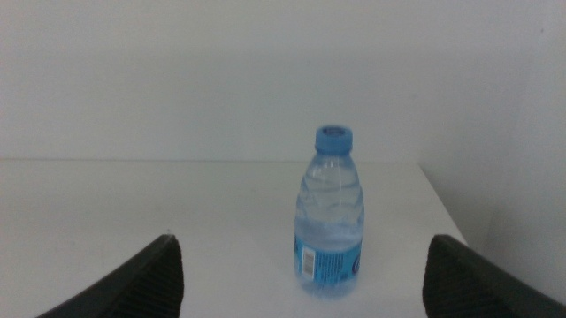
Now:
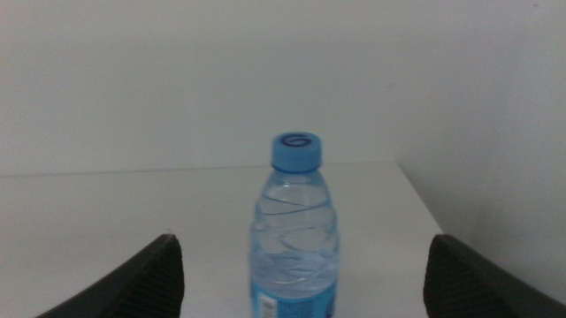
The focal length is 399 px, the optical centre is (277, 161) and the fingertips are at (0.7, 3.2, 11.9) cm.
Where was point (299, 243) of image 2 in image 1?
[333, 213]
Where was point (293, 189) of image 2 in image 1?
[330, 171]
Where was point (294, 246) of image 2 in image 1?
[330, 214]
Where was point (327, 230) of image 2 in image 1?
[354, 204]
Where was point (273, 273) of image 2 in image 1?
[313, 232]
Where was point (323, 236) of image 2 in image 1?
[352, 209]
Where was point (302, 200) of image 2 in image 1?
[337, 180]
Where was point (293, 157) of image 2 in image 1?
[331, 143]
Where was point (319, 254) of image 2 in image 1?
[349, 222]
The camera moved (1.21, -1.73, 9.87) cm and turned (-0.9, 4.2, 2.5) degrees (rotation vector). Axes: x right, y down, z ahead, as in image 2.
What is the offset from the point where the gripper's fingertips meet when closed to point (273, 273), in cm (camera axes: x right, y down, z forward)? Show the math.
In image 1: (313, 232)
Lens distortion: small
Without the rotation = (313, 232) rotated by (0.9, -4.2, -2.5) degrees = (287, 224)
Shift in y = 224 - 273 = -49 px
Pixels from centre = 224 - 161 = 63 px
Depth = (focal length * move down - pixels from centre * move ahead) / shift = (399 * (-1.73) - 63 * 9.87) / (-49) = (-690.27 - 621.81) / (-49) = -1312.08 / (-49) = 26.8 cm
Right of the camera = (x - centre x) * depth / focal length = (273 - 277) * 26.8 / 399 = -0.3 cm
Down from the camera = (y - centre y) * depth / focal length = (273 - 161) * 26.8 / 399 = 7.5 cm
Offset = (right, down, depth) - fingertips = (-0.3, 7.5, 26.8) - (0.7, 3.2, 11.9) = (-1.0, 4.3, 14.9) cm
Is that point where the fingertips would close? no
